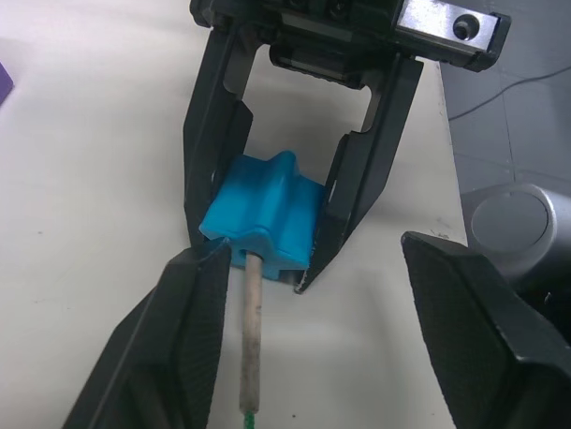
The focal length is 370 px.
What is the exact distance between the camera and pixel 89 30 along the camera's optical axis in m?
0.178

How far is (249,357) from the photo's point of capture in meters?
0.108

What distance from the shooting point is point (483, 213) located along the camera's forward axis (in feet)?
1.035

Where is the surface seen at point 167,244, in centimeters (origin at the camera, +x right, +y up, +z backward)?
(-4.0, -1.0, -12.6)

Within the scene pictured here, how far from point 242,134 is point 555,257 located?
277 millimetres

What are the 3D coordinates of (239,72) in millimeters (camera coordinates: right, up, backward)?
(-15, 46, -118)

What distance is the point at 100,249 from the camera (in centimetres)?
12.3

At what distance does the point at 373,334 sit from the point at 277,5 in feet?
0.334

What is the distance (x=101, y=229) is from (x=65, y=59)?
94 mm

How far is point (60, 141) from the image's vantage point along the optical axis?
143mm

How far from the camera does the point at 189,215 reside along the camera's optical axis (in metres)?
0.113

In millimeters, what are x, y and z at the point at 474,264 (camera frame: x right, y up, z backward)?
(37, -10, -72)

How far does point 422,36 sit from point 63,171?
0.129 meters

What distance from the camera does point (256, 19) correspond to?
105 mm

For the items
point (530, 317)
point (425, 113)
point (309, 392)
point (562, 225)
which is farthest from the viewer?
point (562, 225)

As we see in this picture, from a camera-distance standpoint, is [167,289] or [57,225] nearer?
[167,289]

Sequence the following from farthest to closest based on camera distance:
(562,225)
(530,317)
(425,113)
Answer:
1. (562,225)
2. (425,113)
3. (530,317)

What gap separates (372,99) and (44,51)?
0.151 m

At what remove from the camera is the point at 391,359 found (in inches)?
4.56

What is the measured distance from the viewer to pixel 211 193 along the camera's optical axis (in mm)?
111

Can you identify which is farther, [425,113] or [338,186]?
[425,113]

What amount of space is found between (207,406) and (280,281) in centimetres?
5.7

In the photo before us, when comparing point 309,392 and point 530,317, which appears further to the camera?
point 309,392
